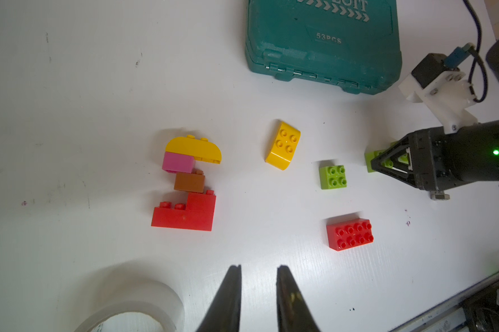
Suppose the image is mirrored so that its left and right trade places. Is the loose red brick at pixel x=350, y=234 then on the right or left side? left
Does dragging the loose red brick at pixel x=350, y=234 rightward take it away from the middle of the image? yes
